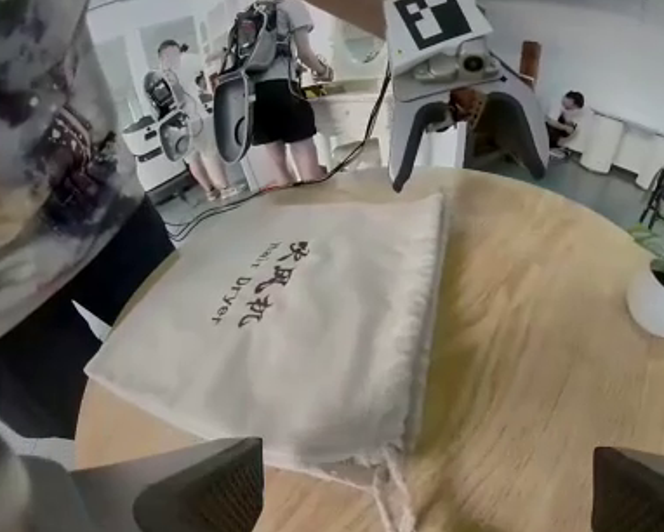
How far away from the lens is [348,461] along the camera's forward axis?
9.7 cm

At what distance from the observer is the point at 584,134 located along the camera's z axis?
226.4cm

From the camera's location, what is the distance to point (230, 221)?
0.373 meters

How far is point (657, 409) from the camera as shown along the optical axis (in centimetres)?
6.0

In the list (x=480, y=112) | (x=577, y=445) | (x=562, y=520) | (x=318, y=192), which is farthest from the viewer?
(x=318, y=192)

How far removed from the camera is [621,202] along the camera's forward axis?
62.45 inches

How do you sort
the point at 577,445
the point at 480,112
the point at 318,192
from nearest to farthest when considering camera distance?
the point at 577,445
the point at 480,112
the point at 318,192

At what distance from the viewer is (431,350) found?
0.146 m

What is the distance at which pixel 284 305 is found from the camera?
0.679 feet

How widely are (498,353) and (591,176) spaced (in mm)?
3644

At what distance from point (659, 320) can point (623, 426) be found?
0.274 feet

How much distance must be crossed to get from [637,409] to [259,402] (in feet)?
0.733

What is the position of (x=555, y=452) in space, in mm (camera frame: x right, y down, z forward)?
(102, 89, 75)

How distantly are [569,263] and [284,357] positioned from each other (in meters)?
0.245

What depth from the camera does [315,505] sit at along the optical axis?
9.6cm

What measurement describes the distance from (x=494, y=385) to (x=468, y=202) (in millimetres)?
240

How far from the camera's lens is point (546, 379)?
4.18 inches

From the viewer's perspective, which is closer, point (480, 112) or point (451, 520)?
point (451, 520)

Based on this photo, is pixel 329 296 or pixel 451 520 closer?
pixel 451 520

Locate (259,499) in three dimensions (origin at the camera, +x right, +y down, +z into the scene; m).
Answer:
(-0.040, 0.099, 0.095)

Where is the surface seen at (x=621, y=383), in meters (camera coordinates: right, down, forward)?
(0.166, 0.064, 0.083)

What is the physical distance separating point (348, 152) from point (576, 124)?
9.870 feet

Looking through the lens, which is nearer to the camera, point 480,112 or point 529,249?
point 529,249
